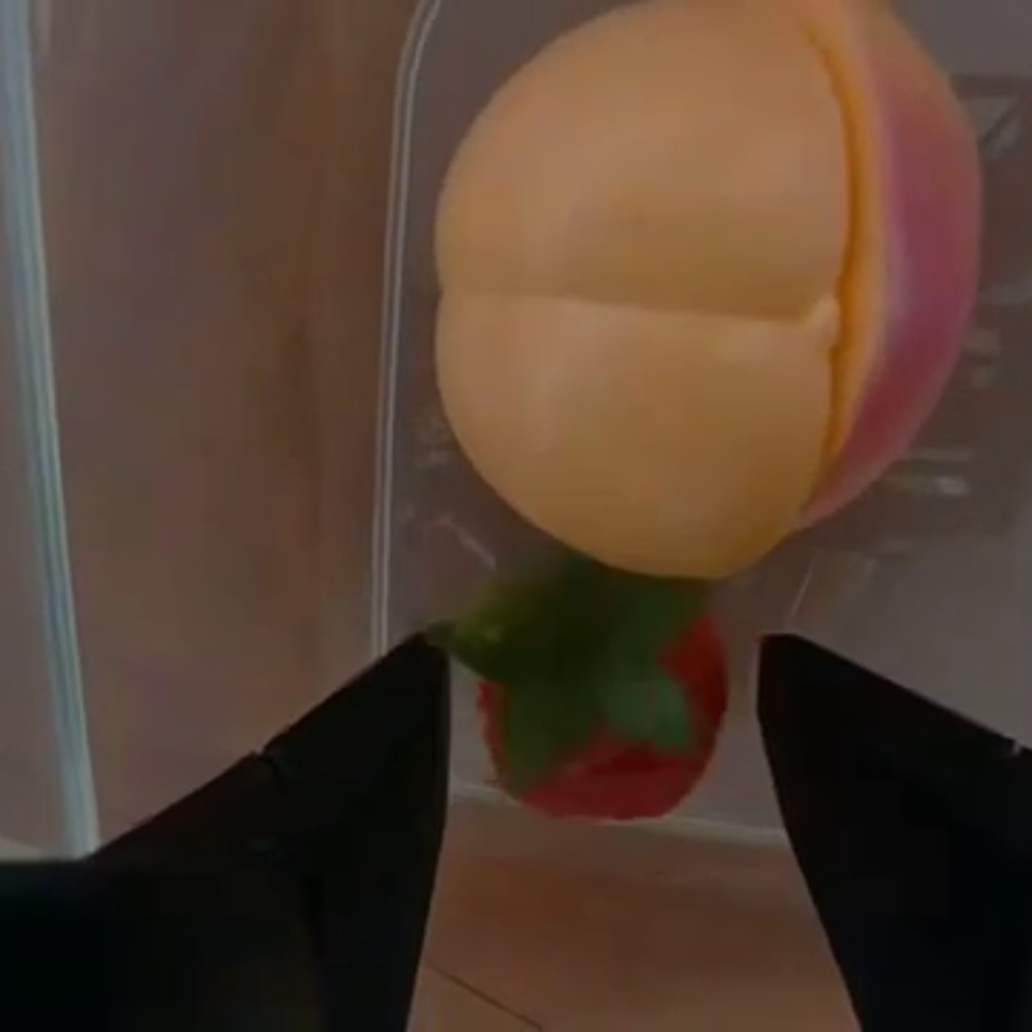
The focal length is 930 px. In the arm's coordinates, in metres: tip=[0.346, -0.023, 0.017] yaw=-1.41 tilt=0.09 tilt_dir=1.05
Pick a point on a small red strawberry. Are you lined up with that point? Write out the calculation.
Small red strawberry: pixel (591, 646)
Going straight down, the gripper lands at: (611, 687)
Error right in the picture ≈ -0.003 m
Error up in the picture ≈ 0.006 m
Picture right, in the arm's axes = (cos(yaw), sin(yaw)) = (cos(-1.41), sin(-1.41)) = (0.160, -0.987)
Picture up, in the arm's axes = (-sin(yaw), cos(yaw)) = (0.987, 0.160)
Move = error right × picture right + error up × picture up = -0.003 × (0.160, -0.987) + 0.006 × (0.987, 0.160) = (0.005, 0.004) m
Target = tip + move = (0.346, -0.023) + (0.005, 0.004) = (0.351, -0.019) m
Distance to move = √(0.005² + 0.004²) = 0.006 m
Lined up (within 0.02 m)? 0.006 < 0.02, so yes
